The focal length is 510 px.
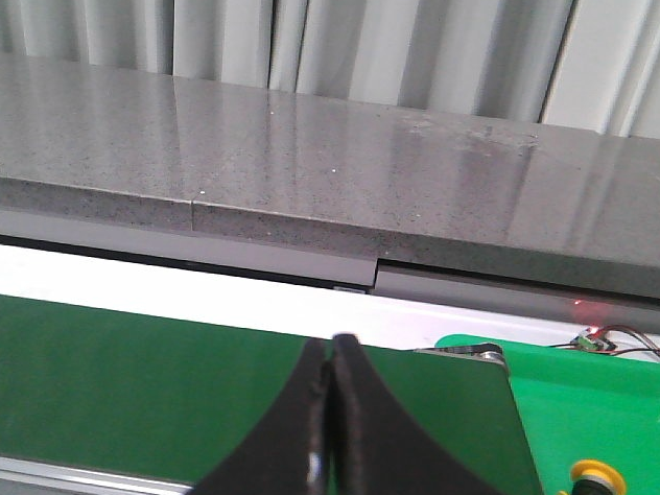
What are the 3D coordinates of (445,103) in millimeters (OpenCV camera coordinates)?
(251, -312, 1117)

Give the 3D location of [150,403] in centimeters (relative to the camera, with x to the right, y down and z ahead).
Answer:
(-12.5, 10.9, 36.3)

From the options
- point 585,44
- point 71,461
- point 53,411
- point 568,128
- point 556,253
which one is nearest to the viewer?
point 71,461

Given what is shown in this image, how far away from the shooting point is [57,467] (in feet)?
1.029

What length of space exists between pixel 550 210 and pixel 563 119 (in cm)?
51.3

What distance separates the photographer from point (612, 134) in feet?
3.612

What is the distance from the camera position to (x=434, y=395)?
39.9cm

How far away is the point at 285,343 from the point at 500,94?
0.886 m

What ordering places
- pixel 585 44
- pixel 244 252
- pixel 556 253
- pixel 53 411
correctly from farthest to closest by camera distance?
pixel 585 44 → pixel 244 252 → pixel 556 253 → pixel 53 411

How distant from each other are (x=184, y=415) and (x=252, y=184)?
351 millimetres

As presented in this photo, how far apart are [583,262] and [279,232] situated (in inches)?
13.50

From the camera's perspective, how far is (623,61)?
1022 mm

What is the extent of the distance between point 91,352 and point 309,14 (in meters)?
0.849

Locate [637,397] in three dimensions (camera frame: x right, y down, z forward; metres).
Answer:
(0.305, 0.148, 0.520)

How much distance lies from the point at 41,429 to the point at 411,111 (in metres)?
0.915

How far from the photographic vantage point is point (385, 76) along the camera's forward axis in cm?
109.0

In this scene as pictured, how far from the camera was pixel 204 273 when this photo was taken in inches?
24.86

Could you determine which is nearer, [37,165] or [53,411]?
[53,411]

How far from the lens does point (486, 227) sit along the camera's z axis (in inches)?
24.24

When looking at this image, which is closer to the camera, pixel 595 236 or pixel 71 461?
pixel 71 461

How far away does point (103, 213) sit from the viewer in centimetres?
60.2

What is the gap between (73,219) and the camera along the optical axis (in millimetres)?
613
